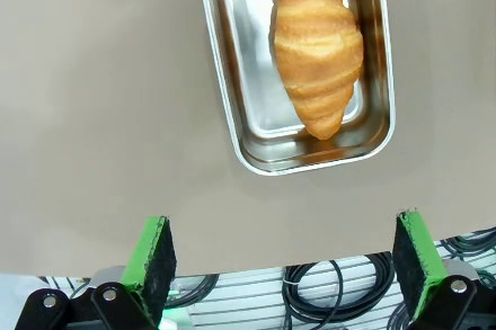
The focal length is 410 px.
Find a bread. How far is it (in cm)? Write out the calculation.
Position in the image: (317, 38)
Edges: (274, 49), (362, 49)
Size in the image = 362 - 274 = 88 px
Actual size ≈ 6.7 cm
Depth = focal length * actual size / size in the image = 410 * 6.7 / 88 = 31.2 cm
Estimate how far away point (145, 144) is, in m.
0.36
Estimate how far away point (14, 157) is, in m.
0.35
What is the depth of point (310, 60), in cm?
29.6
